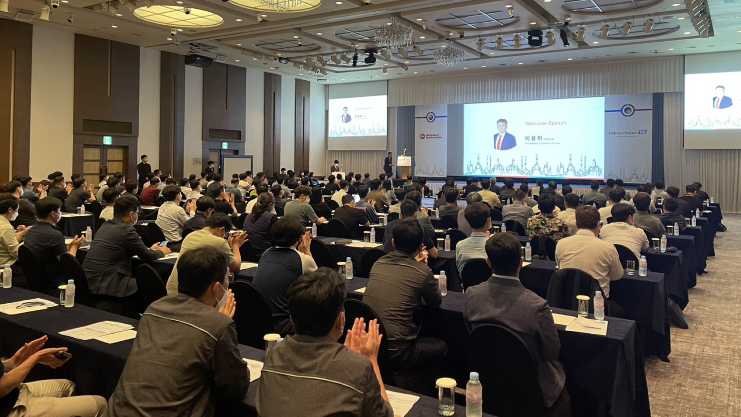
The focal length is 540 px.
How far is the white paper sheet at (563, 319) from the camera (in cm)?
316.0
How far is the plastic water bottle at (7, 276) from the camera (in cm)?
367.4
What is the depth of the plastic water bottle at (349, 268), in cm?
436.7
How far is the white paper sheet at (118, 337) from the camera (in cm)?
266.2
